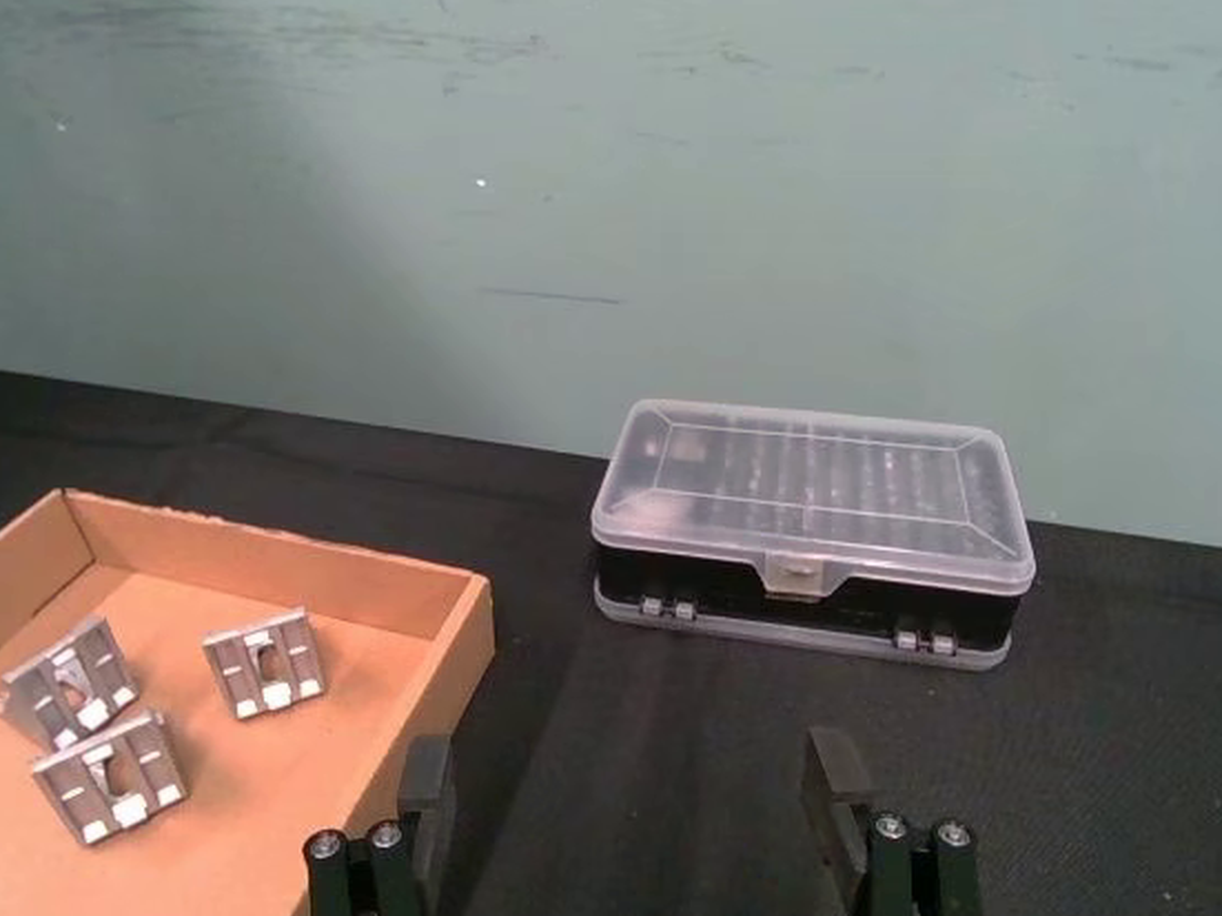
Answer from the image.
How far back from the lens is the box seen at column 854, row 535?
~31.5 centimeters.
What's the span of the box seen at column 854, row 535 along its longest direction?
~15.6 centimeters.
